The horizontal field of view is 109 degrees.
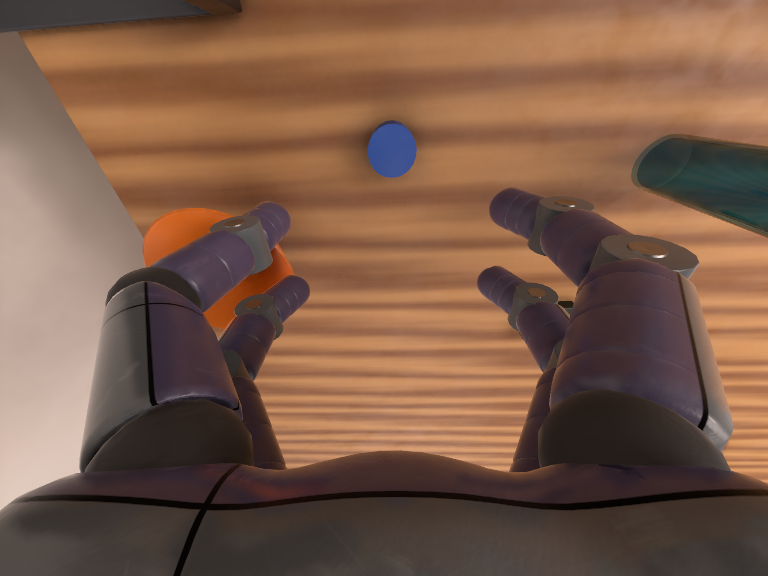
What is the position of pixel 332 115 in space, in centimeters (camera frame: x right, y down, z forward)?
(-4.0, -13.5, 21.5)

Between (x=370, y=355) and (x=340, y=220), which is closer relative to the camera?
(x=340, y=220)

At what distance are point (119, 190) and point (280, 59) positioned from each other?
19.0cm

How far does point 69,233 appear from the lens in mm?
429

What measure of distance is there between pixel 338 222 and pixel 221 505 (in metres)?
0.252

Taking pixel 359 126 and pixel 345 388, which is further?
pixel 345 388

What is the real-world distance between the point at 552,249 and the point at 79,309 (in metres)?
0.643

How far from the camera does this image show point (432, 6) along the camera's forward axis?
0.180 meters

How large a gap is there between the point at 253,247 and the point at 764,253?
0.472 m

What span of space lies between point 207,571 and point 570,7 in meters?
0.293

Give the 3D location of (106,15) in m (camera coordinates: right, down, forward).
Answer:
(-0.180, -0.177, 0.179)

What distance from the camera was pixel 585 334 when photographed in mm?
56

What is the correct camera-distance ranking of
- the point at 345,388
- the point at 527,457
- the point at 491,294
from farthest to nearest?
1. the point at 345,388
2. the point at 491,294
3. the point at 527,457

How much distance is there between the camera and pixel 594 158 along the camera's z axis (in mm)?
231

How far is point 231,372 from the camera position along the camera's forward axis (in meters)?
0.105

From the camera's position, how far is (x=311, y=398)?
0.436 meters

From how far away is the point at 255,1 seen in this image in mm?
179

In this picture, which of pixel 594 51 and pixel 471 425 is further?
pixel 471 425

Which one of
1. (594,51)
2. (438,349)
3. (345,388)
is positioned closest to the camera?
(594,51)

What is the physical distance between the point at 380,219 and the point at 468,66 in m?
0.131

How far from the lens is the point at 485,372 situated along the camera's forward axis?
0.395m

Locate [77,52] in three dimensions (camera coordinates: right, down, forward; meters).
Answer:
(-0.217, -0.166, 0.195)

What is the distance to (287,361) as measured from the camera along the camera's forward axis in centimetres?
38.5
